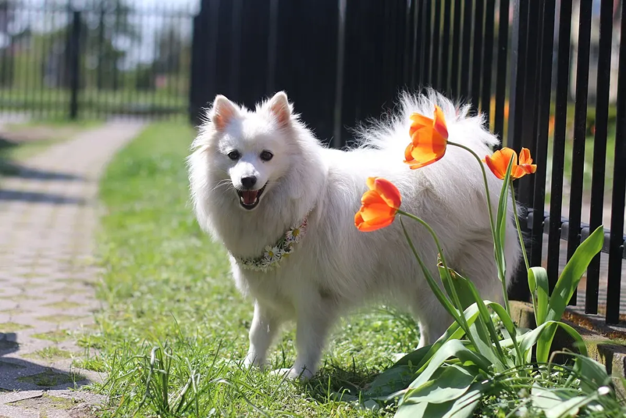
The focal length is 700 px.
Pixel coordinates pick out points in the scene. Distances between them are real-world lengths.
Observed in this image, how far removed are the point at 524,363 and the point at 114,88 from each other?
23.4 metres

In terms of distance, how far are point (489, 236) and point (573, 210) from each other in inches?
19.6

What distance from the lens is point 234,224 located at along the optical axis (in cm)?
366

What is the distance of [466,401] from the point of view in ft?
8.31

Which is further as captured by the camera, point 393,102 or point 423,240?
point 393,102

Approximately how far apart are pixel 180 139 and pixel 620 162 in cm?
1597

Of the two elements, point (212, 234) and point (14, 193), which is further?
point (14, 193)

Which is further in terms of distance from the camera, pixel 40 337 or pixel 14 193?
pixel 14 193

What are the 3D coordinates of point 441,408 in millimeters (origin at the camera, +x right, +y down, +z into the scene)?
(475, 735, 2592)

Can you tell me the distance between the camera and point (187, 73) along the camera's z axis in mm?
35312

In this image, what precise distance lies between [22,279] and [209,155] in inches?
113

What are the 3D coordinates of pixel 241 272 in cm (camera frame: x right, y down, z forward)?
(-39, 34, 378)

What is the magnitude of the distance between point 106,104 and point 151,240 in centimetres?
1906

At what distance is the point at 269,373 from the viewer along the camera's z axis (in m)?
3.41

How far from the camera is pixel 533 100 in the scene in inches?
154

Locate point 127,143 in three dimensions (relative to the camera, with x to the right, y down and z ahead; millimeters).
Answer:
(-4780, -1685, 18094)

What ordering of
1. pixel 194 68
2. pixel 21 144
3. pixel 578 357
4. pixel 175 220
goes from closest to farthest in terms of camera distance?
pixel 578 357 → pixel 175 220 → pixel 21 144 → pixel 194 68

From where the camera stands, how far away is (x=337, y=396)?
3.21 meters

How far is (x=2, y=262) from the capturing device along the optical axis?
628cm

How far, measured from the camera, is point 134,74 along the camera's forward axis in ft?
128

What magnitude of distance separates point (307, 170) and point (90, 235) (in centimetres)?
486

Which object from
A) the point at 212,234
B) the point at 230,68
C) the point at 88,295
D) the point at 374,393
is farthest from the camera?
the point at 230,68

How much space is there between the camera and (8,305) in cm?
493
